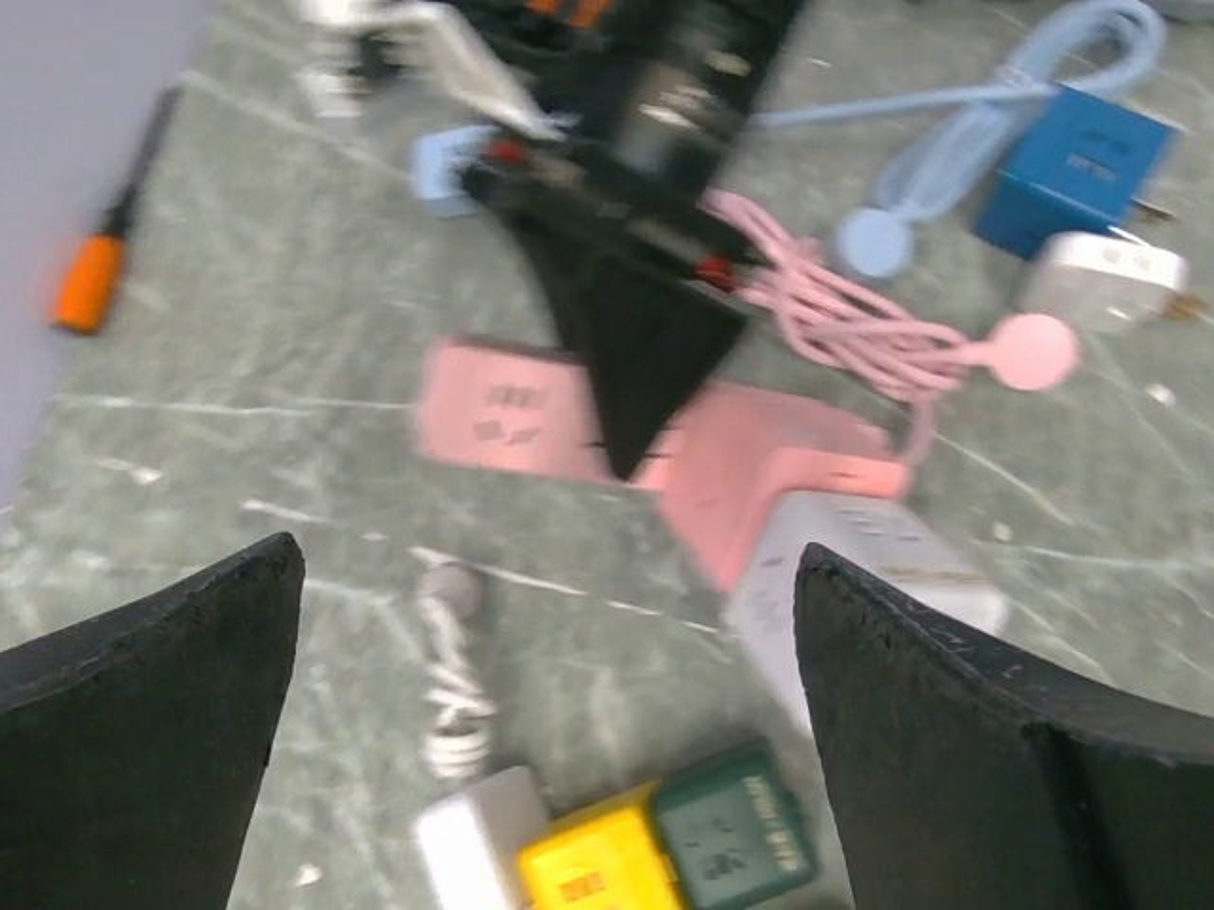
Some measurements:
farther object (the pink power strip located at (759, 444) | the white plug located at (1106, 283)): The white plug.
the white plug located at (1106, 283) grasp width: 6 cm.
